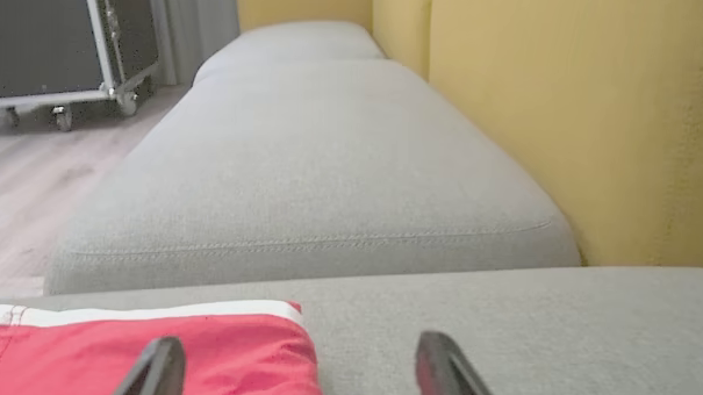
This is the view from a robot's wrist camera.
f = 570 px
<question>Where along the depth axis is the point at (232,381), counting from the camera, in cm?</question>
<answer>Around 23.3 centimetres</answer>
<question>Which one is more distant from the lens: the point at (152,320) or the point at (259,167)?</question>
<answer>The point at (259,167)</answer>
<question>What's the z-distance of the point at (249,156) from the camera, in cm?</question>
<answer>Around 70.5 centimetres</answer>
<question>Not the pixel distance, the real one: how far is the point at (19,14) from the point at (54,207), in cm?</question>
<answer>Around 113.3 centimetres</answer>
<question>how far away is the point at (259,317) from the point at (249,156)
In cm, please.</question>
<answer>Around 45.9 centimetres</answer>
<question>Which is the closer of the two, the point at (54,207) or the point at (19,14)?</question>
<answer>The point at (54,207)</answer>
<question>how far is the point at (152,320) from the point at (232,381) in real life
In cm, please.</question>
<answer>Around 5.7 centimetres</answer>
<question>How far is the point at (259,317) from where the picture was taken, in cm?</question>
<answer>Around 26.6 centimetres</answer>
